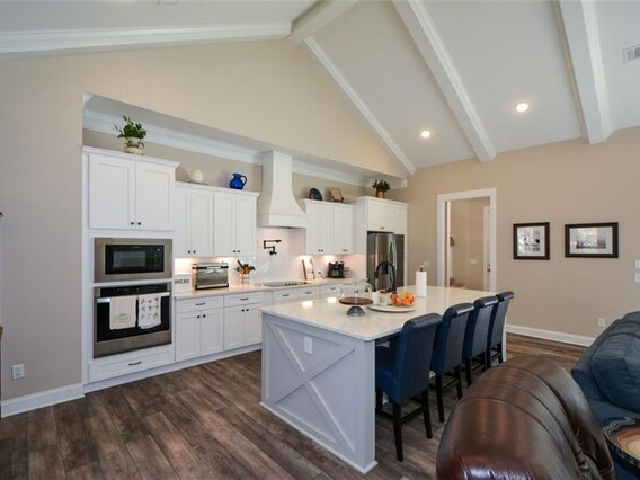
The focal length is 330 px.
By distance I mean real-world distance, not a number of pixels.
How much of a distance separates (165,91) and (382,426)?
397 cm

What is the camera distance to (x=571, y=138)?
5029mm

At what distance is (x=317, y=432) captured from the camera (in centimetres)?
247

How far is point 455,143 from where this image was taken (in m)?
5.87

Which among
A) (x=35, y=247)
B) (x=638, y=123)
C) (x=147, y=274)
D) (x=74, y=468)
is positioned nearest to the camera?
(x=74, y=468)

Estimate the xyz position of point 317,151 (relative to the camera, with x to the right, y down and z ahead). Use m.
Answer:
(-0.05, -1.41, 5.26)

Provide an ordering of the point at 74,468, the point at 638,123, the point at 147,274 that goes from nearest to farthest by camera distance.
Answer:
the point at 74,468, the point at 147,274, the point at 638,123

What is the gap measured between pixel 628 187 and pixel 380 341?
4.54 metres

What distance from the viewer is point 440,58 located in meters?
4.35

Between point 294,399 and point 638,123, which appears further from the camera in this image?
point 638,123

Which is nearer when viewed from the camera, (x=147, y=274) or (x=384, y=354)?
(x=384, y=354)

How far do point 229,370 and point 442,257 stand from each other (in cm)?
452

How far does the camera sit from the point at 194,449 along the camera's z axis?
7.78ft

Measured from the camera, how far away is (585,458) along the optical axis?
1.02m

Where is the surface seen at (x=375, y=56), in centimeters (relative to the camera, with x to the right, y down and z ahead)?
(80, -264, 475)

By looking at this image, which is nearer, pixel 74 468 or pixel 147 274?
pixel 74 468

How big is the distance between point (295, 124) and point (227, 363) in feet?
11.4

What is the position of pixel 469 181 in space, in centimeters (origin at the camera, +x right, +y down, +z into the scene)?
(277, -108, 612)

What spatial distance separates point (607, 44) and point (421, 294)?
3.50 metres

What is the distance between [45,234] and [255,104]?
110 inches

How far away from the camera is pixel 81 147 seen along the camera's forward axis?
10.2 ft

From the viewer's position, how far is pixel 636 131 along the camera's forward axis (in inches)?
179

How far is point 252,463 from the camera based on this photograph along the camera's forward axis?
2.22 meters
